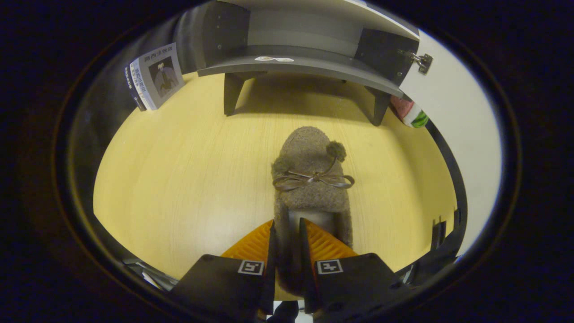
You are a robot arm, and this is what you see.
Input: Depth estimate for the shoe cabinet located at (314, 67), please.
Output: approx. 0.159 m
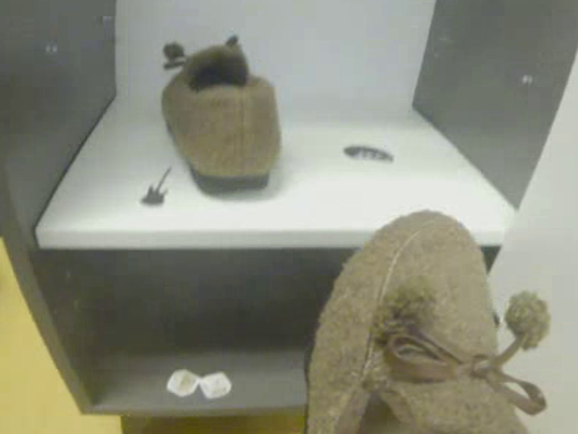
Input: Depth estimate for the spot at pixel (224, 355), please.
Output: approx. 0.431 m
